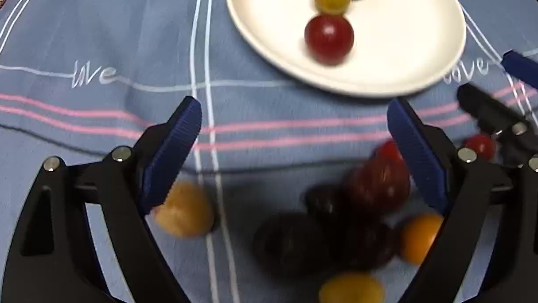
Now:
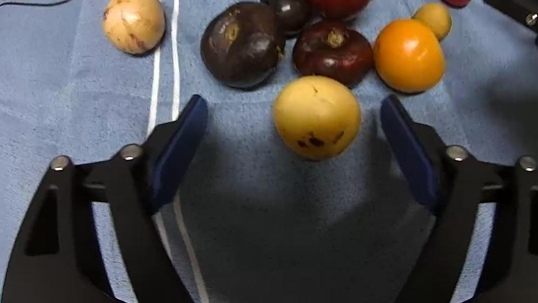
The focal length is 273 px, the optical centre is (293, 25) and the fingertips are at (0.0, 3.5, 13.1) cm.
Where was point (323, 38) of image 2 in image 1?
[360, 239]
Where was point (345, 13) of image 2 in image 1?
[380, 213]
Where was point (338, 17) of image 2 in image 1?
[374, 216]
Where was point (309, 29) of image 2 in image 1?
[349, 231]
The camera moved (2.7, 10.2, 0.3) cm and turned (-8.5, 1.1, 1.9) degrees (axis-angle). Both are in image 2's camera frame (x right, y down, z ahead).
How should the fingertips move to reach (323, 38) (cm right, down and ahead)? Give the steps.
Match in image 1: (360, 239)
Lens distortion: too large to triangulate
Depth: about 13.8 cm
Right of the camera = (x - centre x) * depth / focal length = (323 - 293) * 13.8 / 273 = 1.5 cm
Down from the camera = (y - centre y) * depth / focal length = (38 - 25) * 13.8 / 273 = 0.7 cm
From the fingertips = (right, down, depth) - fingertips = (1.5, 0.7, 13.8) - (0.0, 3.5, 13.1) = (1.5, -2.8, 0.7) cm
Between the fingers? no
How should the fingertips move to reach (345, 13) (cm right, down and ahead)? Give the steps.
Match in image 1: (380, 213)
Lens distortion: too large to triangulate
Depth: about 14.5 cm
Right of the camera = (x - centre x) * depth / focal length = (345 - 293) * 14.5 / 273 = 2.8 cm
Down from the camera = (y - centre y) * depth / focal length = (13 - 25) * 14.5 / 273 = -0.6 cm
From the fingertips = (right, down, depth) - fingertips = (2.8, -0.6, 14.5) - (0.0, 3.5, 13.1) = (2.8, -4.1, 1.4) cm
Between the fingers? no
